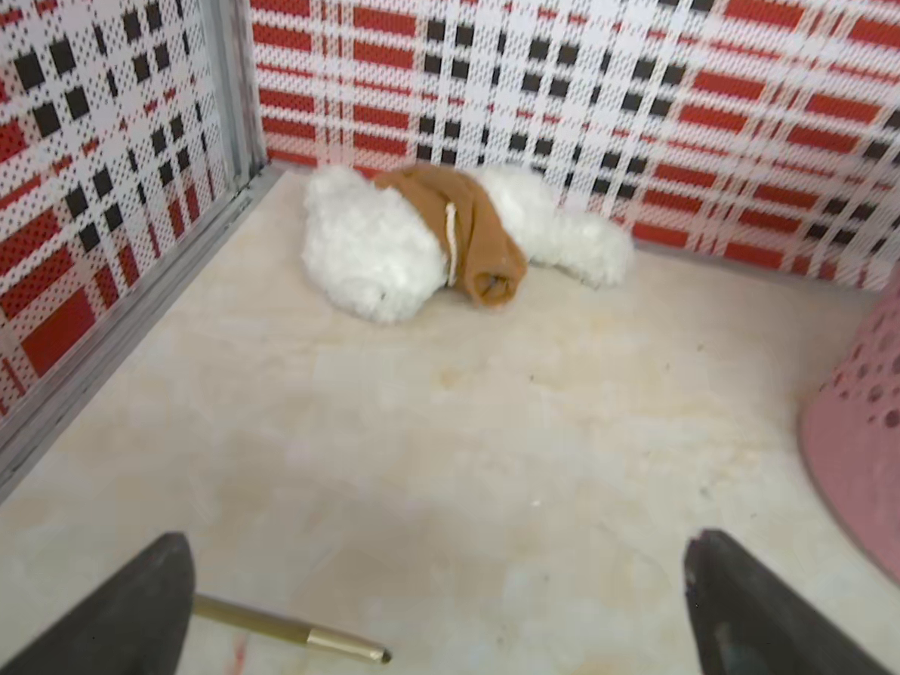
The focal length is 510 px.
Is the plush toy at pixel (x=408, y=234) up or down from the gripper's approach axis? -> down
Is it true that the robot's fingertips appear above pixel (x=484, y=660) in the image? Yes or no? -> yes
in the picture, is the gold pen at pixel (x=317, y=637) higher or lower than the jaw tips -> lower
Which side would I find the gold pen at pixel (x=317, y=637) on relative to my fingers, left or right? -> left
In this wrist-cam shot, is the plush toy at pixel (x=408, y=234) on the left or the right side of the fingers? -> left
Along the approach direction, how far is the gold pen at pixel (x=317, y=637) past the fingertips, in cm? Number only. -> 9.7
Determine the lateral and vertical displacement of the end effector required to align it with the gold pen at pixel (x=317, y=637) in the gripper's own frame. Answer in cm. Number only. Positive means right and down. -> -6.4, 19.5
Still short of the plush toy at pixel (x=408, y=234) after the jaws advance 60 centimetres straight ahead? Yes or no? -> no
